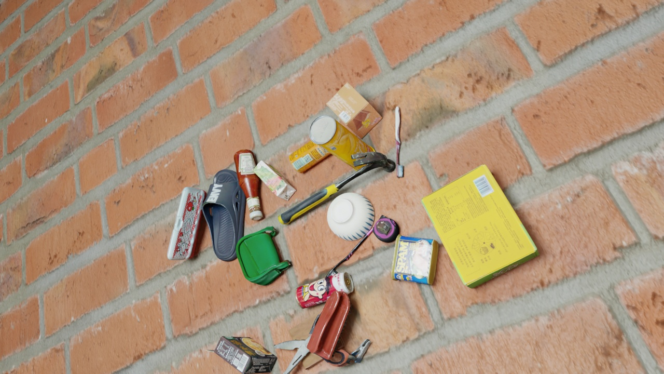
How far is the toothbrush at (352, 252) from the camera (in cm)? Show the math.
Edges: (373, 230), (327, 276)
Real size across the line of sight ≈ 15.6 cm
Size in the image = sqrt((373 - 327)^2 + (276 - 230)^2) = 65 px
Focal length ≈ 480 px
Distance = focal length * real size / size in the image = 480 * 15.6 / 65 = 115.2 cm
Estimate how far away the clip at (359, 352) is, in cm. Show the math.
Edges: (354, 359), (371, 343)
Real size across the line of sight ≈ 5.2 cm
Size in the image = sqrt((371 - 354)^2 + (359 - 343)^2) = 23 px
Distance = focal length * real size / size in the image = 480 * 5.2 / 23 = 108.5 cm
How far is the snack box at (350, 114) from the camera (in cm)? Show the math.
Edges: (336, 93), (372, 129)
Real size across the line of sight ≈ 12.8 cm
Size in the image = sqrt((372 - 336)^2 + (129 - 93)^2) = 51 px
Distance = focal length * real size / size in the image = 480 * 12.8 / 51 = 120.5 cm
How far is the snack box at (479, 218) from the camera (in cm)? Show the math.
Edges: (454, 180), (504, 272)
Real size across the line of sight ≈ 21.8 cm
Size in the image = sqrt((504 - 454)^2 + (272 - 180)^2) = 105 px
Distance = focal length * real size / size in the image = 480 * 21.8 / 105 = 99.7 cm
